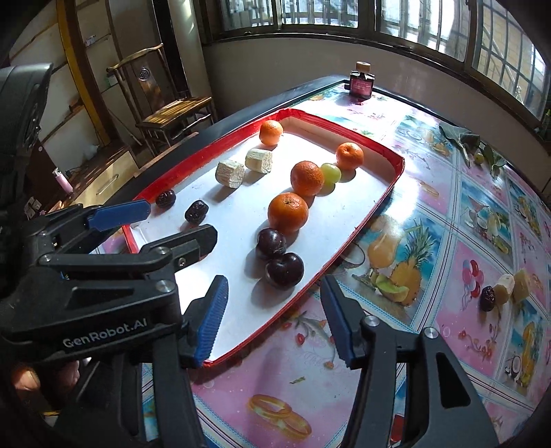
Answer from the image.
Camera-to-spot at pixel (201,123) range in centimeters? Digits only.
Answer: 133.2
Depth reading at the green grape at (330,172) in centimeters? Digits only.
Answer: 22.1
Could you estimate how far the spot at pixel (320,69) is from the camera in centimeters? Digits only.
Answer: 102.9
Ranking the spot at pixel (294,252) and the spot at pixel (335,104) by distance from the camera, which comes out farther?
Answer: spot at pixel (335,104)
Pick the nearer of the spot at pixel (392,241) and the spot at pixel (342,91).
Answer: spot at pixel (392,241)
